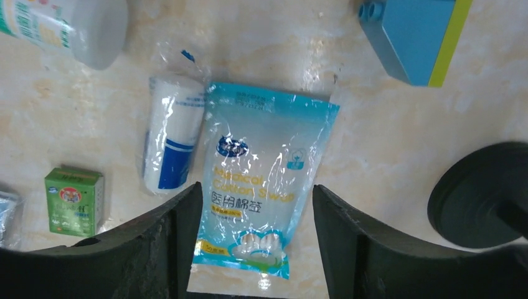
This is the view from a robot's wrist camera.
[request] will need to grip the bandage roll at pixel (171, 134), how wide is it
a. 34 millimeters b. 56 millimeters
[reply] a. 34 millimeters
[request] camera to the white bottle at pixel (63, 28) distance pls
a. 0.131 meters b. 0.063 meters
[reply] a. 0.131 meters
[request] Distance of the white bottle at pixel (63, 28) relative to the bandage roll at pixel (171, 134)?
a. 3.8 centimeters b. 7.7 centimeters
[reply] b. 7.7 centimeters
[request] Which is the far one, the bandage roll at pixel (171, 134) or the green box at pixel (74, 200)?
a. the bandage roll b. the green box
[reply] b. the green box
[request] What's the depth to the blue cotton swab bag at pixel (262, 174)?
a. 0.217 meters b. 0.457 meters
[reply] a. 0.217 meters
